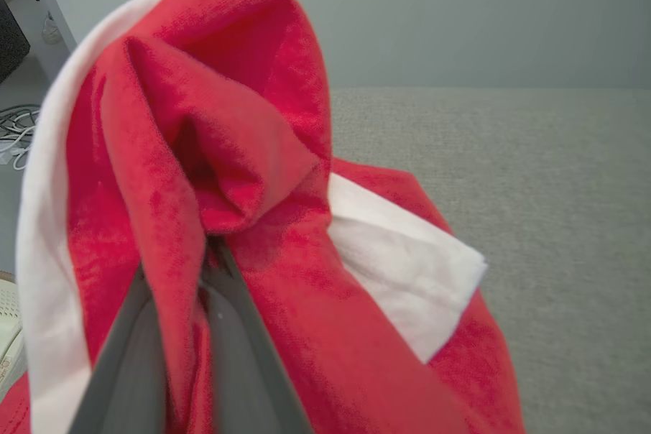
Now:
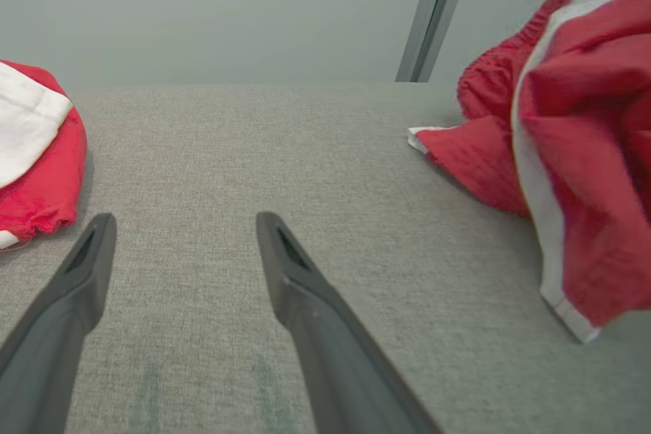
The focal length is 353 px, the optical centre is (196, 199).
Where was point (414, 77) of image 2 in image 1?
out of view
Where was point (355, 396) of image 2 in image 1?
on the gripper
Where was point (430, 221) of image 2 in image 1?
out of view
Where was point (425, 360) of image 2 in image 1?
out of view
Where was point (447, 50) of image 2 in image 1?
out of view
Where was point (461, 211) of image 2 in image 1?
out of view
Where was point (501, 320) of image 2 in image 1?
out of view
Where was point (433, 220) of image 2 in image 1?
out of view
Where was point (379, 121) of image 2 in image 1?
out of view
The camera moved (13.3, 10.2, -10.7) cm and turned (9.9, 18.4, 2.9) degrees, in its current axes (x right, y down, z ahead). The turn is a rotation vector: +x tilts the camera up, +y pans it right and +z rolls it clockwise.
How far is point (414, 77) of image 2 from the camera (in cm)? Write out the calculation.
Match in image 1: out of view, so can't triangulate
Estimated depth ≈ 65.9 cm
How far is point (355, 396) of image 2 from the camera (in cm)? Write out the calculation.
Match in image 1: it moves with the camera, so can't triangulate
Estimated depth ≈ 5.7 cm
